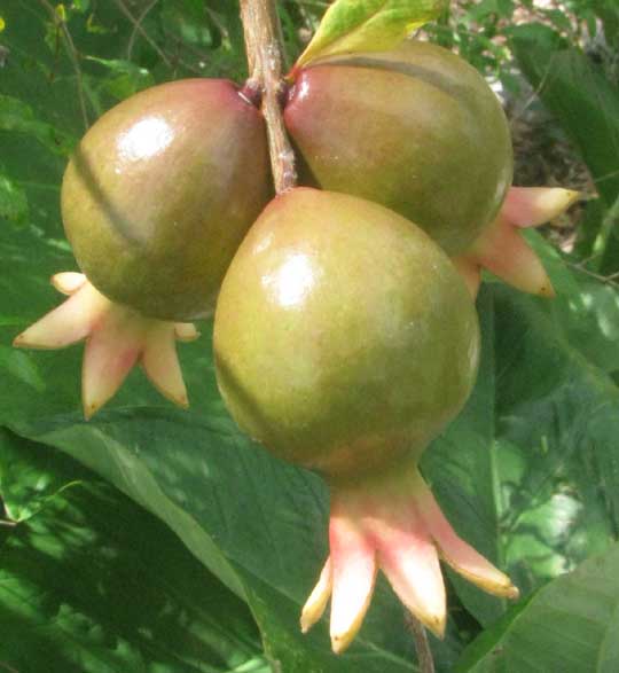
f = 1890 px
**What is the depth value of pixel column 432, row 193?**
379 mm.

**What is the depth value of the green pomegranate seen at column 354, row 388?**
346 mm.

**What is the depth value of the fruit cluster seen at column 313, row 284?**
347 mm.

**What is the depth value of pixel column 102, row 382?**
408 mm.

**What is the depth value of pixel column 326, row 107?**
375 mm.

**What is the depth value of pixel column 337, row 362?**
345 mm.

